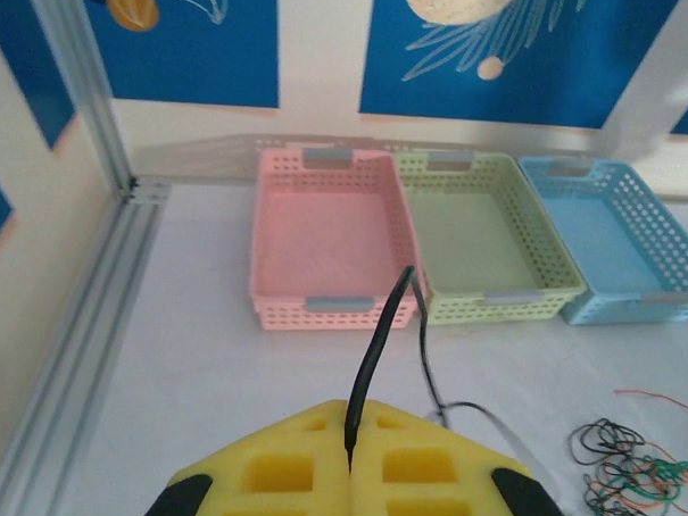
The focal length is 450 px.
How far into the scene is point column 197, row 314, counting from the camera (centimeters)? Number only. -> 58.5
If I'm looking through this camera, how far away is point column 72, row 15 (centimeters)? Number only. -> 56.7
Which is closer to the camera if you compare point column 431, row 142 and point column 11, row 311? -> point column 11, row 311
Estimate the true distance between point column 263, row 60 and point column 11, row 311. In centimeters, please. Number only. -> 45.2
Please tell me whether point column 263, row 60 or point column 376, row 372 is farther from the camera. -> point column 263, row 60
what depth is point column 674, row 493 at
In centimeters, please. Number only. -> 48.5
